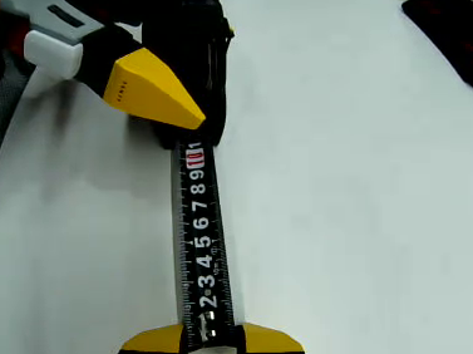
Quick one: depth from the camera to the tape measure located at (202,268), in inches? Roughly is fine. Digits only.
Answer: 5
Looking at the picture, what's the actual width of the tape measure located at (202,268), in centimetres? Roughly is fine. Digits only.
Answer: 2
